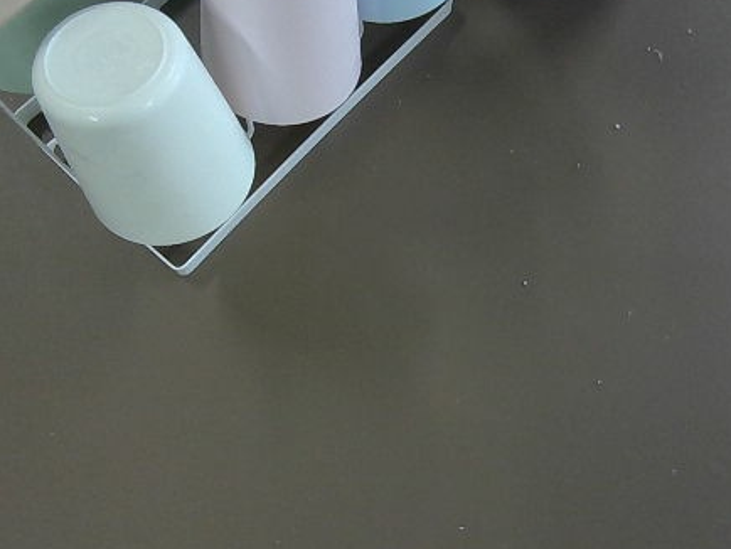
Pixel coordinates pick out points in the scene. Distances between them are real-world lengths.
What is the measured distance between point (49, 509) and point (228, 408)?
0.326ft

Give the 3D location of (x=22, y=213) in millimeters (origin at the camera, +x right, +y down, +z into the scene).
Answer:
(-187, -34, 437)

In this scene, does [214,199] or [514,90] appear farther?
[514,90]

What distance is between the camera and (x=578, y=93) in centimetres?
45.4

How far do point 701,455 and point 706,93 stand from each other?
21.0cm

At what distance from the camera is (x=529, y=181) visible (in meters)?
0.44

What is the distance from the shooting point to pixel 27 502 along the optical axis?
1.329ft

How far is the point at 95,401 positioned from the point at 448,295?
0.635 feet

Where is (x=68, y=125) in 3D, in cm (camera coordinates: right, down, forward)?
(-10.6, -5.3, 28.3)

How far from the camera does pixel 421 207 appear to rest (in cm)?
43.9

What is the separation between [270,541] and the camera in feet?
1.32

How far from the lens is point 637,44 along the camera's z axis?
1.511ft

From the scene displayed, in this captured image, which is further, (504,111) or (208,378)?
(504,111)

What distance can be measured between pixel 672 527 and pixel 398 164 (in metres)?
0.24

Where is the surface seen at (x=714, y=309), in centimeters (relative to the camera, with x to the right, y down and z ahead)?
(19.4, 1.9, 42.6)

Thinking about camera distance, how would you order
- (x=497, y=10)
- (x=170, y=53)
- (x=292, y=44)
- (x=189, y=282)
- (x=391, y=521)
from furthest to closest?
(x=497, y=10)
(x=189, y=282)
(x=391, y=521)
(x=292, y=44)
(x=170, y=53)

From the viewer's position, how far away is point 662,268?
1.415ft

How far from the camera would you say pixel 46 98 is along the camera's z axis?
0.28 metres

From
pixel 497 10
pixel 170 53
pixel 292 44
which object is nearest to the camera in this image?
pixel 170 53

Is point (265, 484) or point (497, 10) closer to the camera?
point (265, 484)

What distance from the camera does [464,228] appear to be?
43.6 centimetres

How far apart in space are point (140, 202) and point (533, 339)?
21.9 cm

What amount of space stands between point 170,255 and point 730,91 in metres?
0.34
